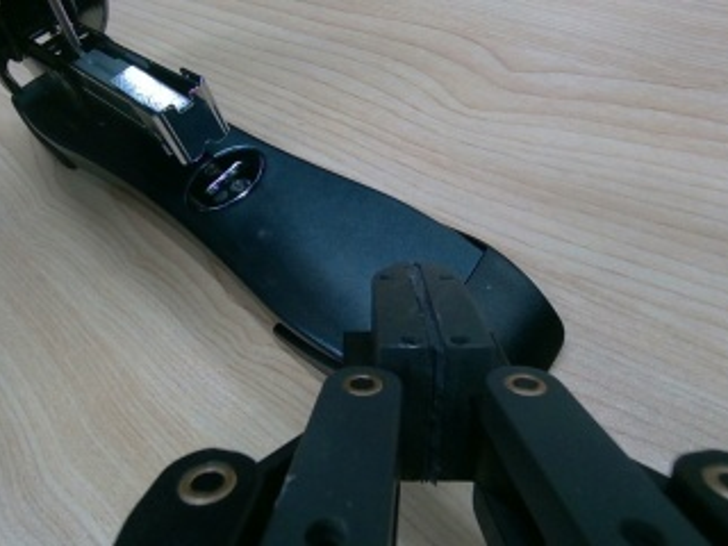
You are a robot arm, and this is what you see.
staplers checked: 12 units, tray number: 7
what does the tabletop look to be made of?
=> Light wood or wood-look laminate
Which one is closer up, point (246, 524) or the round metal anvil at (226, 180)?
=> point (246, 524)
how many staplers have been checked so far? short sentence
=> 12 units have been checked so far.
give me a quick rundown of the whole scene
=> A black stapler lies opened on a light wood-grain table, with its shiny metal parts toward the upper left. The gripper's black fingers are in the foreground, closed together in front of the stapler's near end.
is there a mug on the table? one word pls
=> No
